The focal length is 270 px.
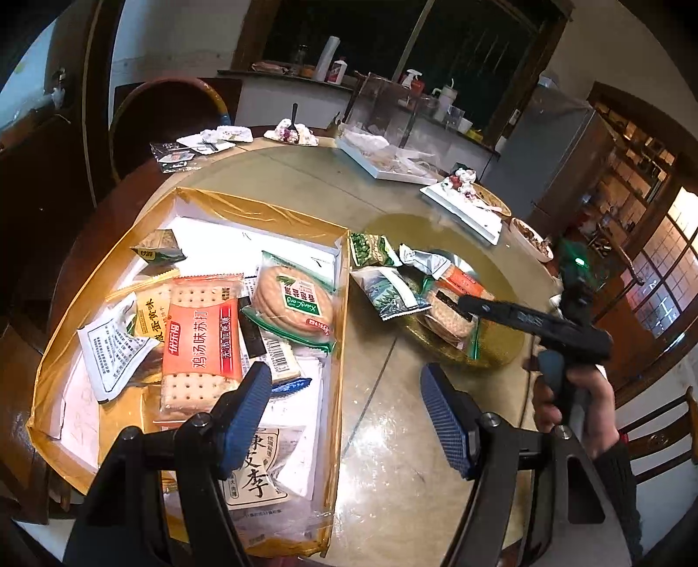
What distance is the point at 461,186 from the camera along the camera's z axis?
0.599 meters

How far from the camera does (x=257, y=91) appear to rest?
1.066 meters

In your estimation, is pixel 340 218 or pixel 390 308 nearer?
pixel 390 308

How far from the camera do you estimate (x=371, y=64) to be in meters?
1.092

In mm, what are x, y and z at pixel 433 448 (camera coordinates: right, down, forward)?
(92, 161, 242)

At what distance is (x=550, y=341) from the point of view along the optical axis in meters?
0.192

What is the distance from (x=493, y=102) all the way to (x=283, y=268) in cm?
200.8

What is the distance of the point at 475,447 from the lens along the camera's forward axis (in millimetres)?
67

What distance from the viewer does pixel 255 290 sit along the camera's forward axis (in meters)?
0.212

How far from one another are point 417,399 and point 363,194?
1.342 feet

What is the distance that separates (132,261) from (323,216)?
1.001 feet

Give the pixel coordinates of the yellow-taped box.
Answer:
(343, 332)

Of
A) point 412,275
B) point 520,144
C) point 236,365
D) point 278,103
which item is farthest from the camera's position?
point 520,144

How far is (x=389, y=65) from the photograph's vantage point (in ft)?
3.640

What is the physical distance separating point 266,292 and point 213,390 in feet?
0.293

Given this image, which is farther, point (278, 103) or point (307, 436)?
point (278, 103)

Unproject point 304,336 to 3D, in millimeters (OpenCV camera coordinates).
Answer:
(-33, 32, 210)

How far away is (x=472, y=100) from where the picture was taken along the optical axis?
4.276 ft
